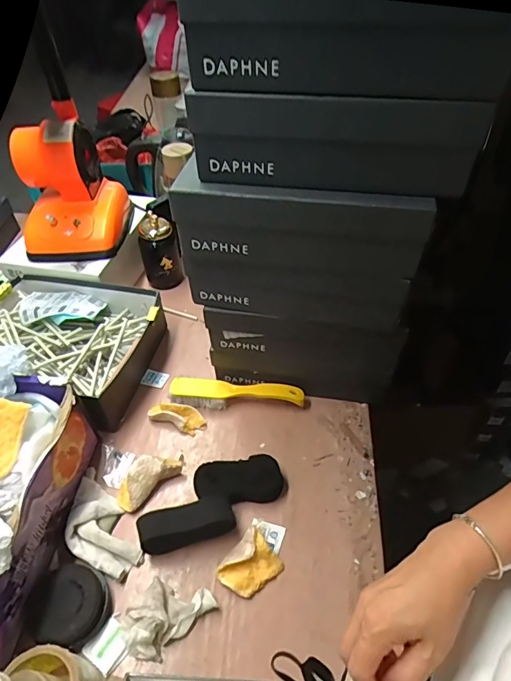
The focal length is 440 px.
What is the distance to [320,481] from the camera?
65.1cm

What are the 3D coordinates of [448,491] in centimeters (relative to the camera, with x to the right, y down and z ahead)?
(55.8, 43.6, 123.5)

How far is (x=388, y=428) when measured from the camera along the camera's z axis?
1.228 meters

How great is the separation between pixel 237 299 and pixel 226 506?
28.9cm

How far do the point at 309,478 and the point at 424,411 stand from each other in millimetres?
619

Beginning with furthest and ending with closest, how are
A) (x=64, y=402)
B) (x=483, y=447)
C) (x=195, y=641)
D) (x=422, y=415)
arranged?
(x=483, y=447)
(x=422, y=415)
(x=64, y=402)
(x=195, y=641)

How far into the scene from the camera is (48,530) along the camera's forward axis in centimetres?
57.5

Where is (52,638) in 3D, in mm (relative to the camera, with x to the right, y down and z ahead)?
(-233, 343, 493)

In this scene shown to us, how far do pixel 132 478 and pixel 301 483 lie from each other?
0.250m

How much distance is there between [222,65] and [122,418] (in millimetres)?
545

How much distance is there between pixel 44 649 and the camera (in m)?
0.456

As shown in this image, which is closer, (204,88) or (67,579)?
(204,88)

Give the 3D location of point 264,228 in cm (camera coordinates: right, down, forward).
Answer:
(1.1, -12.9, 51.0)

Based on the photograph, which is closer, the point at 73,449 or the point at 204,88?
the point at 204,88

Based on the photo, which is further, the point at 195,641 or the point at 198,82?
the point at 195,641

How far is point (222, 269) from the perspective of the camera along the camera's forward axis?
57.4 cm

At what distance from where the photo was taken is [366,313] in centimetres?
58.6

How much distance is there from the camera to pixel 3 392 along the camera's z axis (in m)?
0.596

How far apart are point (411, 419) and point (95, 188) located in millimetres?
960

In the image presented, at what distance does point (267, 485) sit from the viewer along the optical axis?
0.640m

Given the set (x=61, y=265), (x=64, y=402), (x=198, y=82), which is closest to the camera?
(x=198, y=82)

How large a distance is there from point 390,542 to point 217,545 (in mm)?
958

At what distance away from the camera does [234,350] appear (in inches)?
27.73
